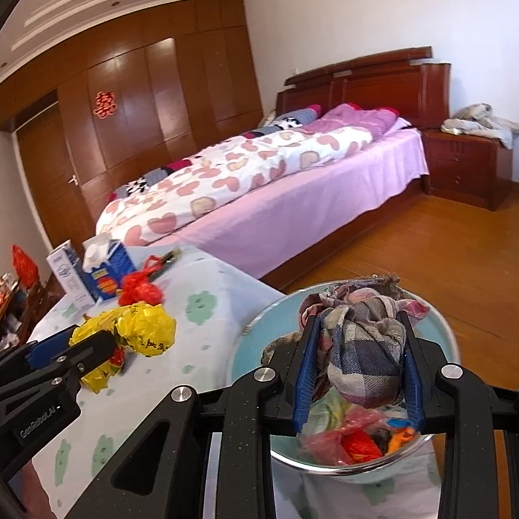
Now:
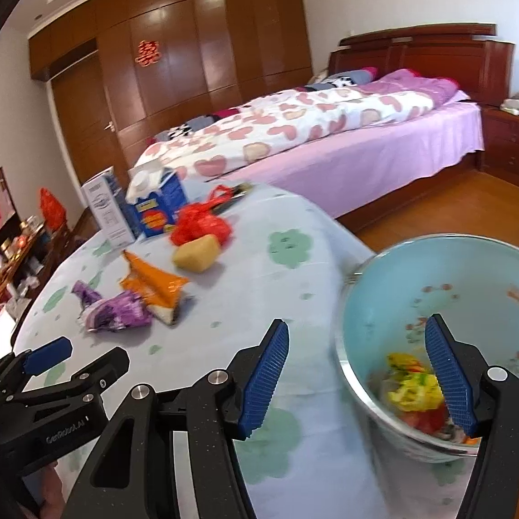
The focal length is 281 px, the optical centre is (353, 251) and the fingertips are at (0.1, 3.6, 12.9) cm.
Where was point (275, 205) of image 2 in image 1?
[196, 269]
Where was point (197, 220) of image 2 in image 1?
[135, 287]
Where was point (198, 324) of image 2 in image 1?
[137, 371]
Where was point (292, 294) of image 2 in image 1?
[197, 346]
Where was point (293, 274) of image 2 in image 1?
[200, 329]
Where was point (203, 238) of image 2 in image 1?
[138, 304]
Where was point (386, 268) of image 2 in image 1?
[276, 319]
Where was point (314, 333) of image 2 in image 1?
[208, 376]
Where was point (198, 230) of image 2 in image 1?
[136, 296]
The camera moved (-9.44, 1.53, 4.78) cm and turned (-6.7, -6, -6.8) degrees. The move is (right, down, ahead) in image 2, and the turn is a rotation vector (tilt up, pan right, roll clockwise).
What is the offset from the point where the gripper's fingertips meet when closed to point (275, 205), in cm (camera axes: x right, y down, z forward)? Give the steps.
Match in image 1: (196, 269)
Lens distortion: too large to triangulate
Depth by eye: about 34.6 cm
Right of the camera: about -10.0 cm
Down from the camera: about -5.9 cm
Offset = (right, down, depth) - fingertips = (-10.0, -5.9, 34.6) - (0.1, 3.6, 12.9) = (-10.1, -9.5, 21.7) cm
Between the fingers? no
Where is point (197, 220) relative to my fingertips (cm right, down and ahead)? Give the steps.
Match in image 1: (135, 287)
Lens distortion: too large to triangulate
Depth by eye: about 29.5 cm
Right of the camera: about -18.6 cm
Down from the camera: about -3.7 cm
Offset = (right, down, depth) - fingertips = (-18.6, -3.7, 29.5) - (0.1, 3.6, 12.9) = (-18.7, -7.3, 16.6) cm
Between the fingers? no
